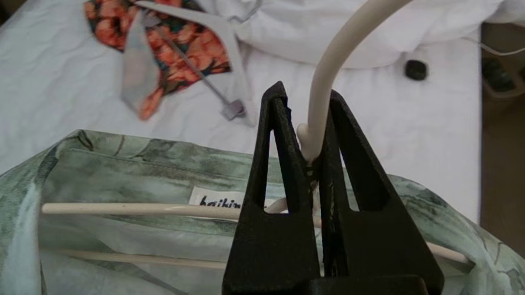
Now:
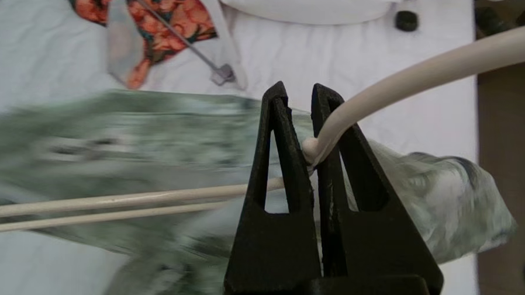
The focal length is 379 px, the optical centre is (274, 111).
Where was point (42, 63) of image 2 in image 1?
[57, 84]
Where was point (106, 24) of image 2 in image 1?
[124, 50]
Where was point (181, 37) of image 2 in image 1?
[195, 69]
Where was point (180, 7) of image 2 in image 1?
[197, 40]
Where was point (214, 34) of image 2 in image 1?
[228, 69]
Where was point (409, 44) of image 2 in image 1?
[417, 92]
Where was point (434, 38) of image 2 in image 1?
[442, 89]
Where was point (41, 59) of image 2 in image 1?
[56, 80]
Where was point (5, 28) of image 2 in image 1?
[24, 46]
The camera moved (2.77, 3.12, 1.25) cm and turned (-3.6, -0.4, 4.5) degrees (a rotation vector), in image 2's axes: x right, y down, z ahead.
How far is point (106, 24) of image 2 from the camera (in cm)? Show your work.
In image 1: (124, 50)
Lens distortion: small
Without the rotation = (124, 50) rotated by (3.6, 0.4, -4.5) degrees = (120, 38)
Disparity in x = 120 - 106 = 14 px
Pixels from centre = 120 - 274 = -154 px
Depth = (focal length * move right - pixels from centre * move ahead) / disparity = (379 * 2.77 - (-154) * 1.25) / 14 = (1049.83 - (-192.5)) / 14 = 1242.33 / 14 = 88.7 cm
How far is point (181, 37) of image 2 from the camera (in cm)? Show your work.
In image 1: (195, 69)
Lens distortion: small
Without the rotation = (195, 69) rotated by (3.6, 0.4, -4.5) degrees = (193, 51)
Disparity in y = 51 - 37 = 14 px
Pixels from centre = 51 - 111 = -60 px
Depth = (focal length * move down - pixels from centre * move ahead) / disparity = (379 * 3.12 - (-60) * 1.25) / 14 = (1182.48 - (-75)) / 14 = 1257.48 / 14 = 89.8 cm
